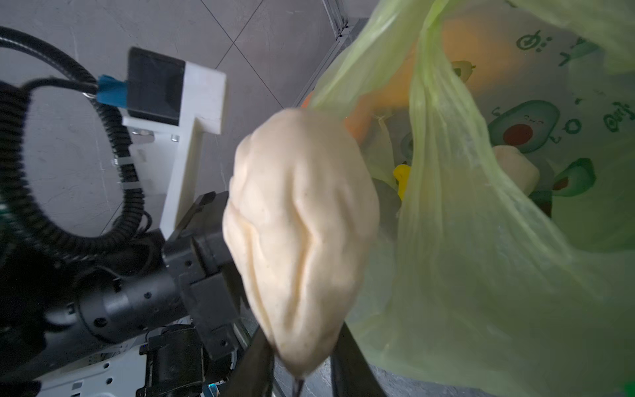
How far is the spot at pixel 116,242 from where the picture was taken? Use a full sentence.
The z-distance from the camera to the spot at pixel 116,242 is 11.0 centimetres.
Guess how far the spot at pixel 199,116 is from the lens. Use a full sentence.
The camera sees the spot at pixel 199,116 at a depth of 11.7 centimetres.
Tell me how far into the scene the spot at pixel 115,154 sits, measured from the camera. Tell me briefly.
The depth of the spot at pixel 115,154 is 11.8 centimetres.
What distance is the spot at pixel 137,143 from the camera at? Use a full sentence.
From the lens, the spot at pixel 137,143 is about 11.8 centimetres away.
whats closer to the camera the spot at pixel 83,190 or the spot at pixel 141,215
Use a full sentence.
In the comparison between the spot at pixel 83,190 and the spot at pixel 141,215, the closer to the camera is the spot at pixel 141,215.
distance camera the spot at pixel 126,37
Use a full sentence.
From the lens, the spot at pixel 126,37 is about 37.2 centimetres away.
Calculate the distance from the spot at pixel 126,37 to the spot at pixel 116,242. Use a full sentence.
From the spot at pixel 126,37 to the spot at pixel 116,242 it is 43.1 centimetres.
